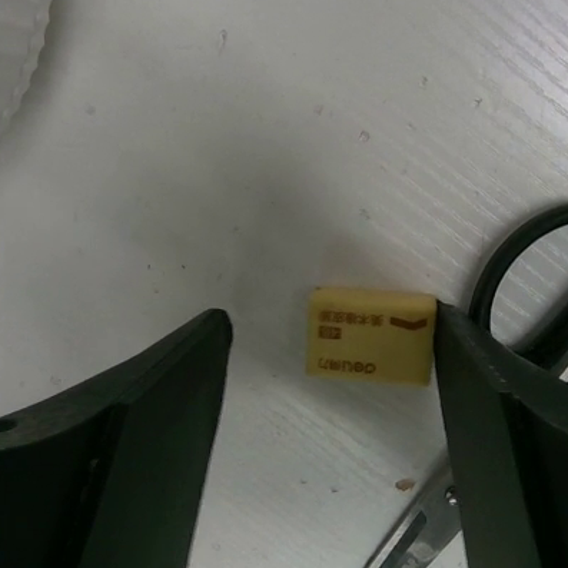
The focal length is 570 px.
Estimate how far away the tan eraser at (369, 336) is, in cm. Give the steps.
Actual size ≈ 2.3 cm
Opposite edges: (366, 379), (374, 289)
Apparent size = √((374 − 366)² + (379 − 289)²) = 90 px
Depth = focal length × actual size / apparent size = 570 × 2.3 / 90 = 14.6 cm
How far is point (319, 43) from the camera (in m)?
0.140
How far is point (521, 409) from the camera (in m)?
0.080
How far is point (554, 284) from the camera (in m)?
0.146
